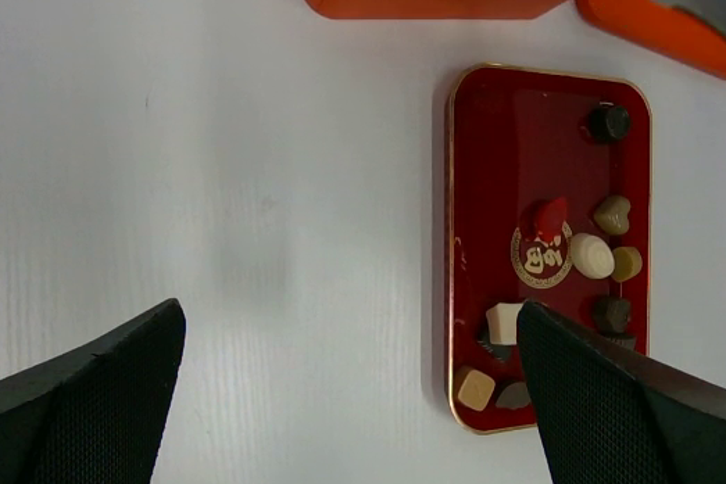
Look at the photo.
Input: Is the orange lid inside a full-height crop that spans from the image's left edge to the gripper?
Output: no
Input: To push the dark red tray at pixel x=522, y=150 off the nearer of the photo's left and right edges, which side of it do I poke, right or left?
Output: left
